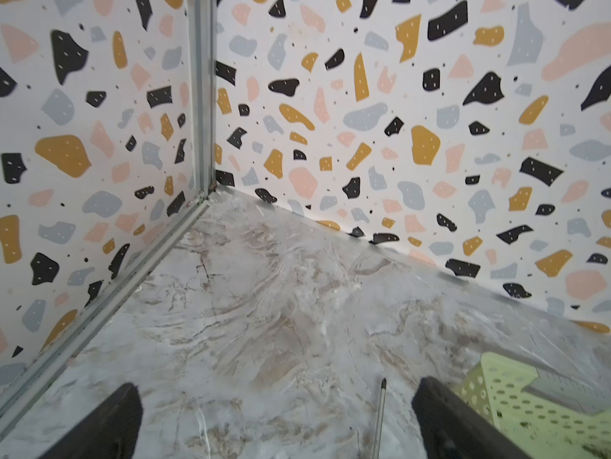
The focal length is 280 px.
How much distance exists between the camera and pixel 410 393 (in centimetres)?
36.4

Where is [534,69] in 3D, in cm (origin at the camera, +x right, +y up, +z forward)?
(27.0, 17.8, 36.3)

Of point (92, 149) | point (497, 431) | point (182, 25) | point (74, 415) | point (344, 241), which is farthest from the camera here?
point (344, 241)

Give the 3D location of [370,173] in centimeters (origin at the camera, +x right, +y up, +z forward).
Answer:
(10.7, 8.7, 49.1)

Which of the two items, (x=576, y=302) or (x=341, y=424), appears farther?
(x=576, y=302)

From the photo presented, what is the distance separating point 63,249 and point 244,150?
317mm

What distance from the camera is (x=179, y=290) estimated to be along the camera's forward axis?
380 millimetres

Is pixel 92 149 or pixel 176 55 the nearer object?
pixel 92 149

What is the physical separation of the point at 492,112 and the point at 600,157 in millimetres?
146

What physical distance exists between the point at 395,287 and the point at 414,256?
0.113 m

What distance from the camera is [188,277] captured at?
39.8cm

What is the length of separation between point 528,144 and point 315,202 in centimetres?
31.8

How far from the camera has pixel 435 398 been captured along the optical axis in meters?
0.087

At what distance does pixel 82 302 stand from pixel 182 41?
1.237 ft

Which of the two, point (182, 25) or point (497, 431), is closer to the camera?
point (497, 431)

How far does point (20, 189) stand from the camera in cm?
25.1

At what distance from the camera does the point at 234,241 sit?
46.4 cm

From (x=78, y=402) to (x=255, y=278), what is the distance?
0.239 metres

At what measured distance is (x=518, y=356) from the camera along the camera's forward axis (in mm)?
443

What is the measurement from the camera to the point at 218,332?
35.4 cm

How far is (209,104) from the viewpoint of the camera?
46.9cm

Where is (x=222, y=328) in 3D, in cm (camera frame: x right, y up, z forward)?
(-10.9, -12.1, 36.0)

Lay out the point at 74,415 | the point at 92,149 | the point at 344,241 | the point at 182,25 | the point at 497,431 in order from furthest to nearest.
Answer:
the point at 344,241
the point at 182,25
the point at 92,149
the point at 74,415
the point at 497,431
